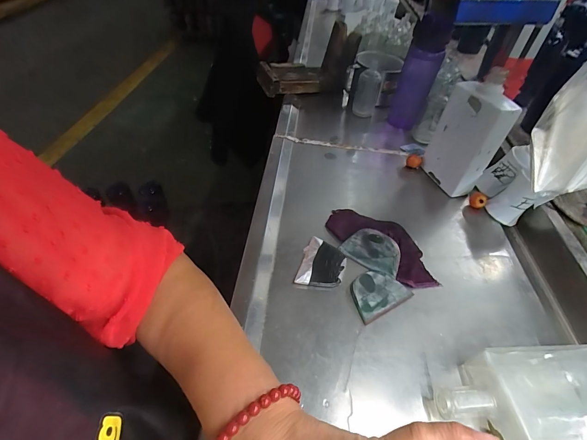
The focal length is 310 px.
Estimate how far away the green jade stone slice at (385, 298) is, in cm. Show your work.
Edges: (361, 320), (410, 289)
Real span ≈ 7.7 cm
Span in pixels = sqrt((410 - 361)^2 + (320 - 289)^2) = 58 px
Depth = focal length * real span / span in pixels = 310 * 7.7 / 58 = 41.2 cm
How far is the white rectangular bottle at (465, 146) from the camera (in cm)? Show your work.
Edges: (499, 85), (436, 183)
Real span ≈ 20.8 cm
Span in pixels = sqrt((499 - 436)^2 + (183 - 85)^2) = 117 px
Depth = focal length * real span / span in pixels = 310 * 20.8 / 117 = 55.1 cm
